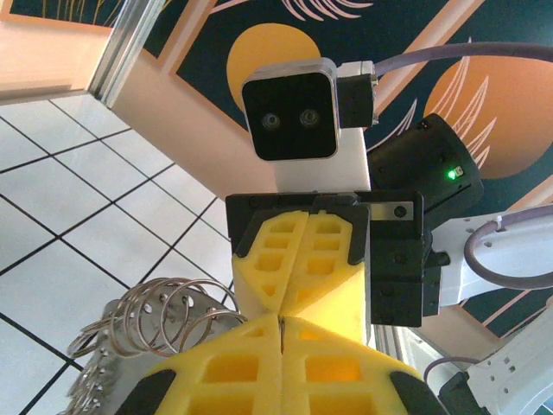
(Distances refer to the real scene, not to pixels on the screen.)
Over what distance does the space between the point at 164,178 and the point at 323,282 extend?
1.696 ft

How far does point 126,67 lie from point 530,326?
758 mm

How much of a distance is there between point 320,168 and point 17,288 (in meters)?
0.306

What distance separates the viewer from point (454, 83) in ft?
1.911

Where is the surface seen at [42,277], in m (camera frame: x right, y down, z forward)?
(-0.227, 0.067, 0.331)

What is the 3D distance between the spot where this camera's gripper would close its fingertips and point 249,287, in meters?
0.024

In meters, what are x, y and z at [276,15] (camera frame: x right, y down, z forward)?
(0.004, -0.335, 0.588)

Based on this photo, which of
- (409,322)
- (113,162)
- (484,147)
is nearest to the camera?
(409,322)

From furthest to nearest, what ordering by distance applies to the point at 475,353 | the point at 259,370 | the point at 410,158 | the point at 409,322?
the point at 475,353
the point at 410,158
the point at 409,322
the point at 259,370

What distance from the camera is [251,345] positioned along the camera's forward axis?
74 mm

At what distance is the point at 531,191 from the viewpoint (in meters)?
0.631

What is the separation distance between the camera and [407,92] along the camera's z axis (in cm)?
60.1

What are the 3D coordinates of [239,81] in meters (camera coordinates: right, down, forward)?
(-0.066, -0.241, 0.645)

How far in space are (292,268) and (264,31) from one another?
0.589 m

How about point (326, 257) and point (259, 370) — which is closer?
point (259, 370)

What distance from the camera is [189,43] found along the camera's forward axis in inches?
24.87

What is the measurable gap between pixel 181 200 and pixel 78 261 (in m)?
0.220

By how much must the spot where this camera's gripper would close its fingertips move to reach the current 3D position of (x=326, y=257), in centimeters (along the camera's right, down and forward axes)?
(1.7, -1.7, 2.8)

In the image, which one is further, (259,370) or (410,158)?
(410,158)

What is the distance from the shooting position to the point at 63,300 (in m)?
0.329

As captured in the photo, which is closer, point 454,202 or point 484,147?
point 454,202

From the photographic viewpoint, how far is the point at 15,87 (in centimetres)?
49.9

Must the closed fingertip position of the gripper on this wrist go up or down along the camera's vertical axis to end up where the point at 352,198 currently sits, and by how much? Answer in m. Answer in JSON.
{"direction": "up", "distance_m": 0.039}

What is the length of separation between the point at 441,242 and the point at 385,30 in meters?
0.444

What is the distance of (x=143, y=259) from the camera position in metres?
0.427

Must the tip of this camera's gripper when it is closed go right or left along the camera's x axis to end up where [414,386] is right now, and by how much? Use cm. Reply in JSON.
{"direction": "right", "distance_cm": 2.3}

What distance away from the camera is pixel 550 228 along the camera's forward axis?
0.866 feet
